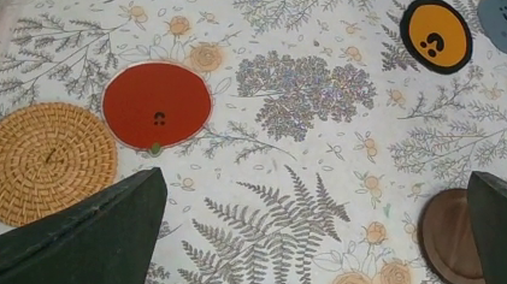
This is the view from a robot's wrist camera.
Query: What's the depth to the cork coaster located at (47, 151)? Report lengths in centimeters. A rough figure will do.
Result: Approx. 39cm
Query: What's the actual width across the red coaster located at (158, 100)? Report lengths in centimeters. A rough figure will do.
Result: Approx. 9cm
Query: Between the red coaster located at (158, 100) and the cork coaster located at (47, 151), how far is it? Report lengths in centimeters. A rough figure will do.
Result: Approx. 9cm
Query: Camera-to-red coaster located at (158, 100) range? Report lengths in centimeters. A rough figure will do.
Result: Approx. 43cm
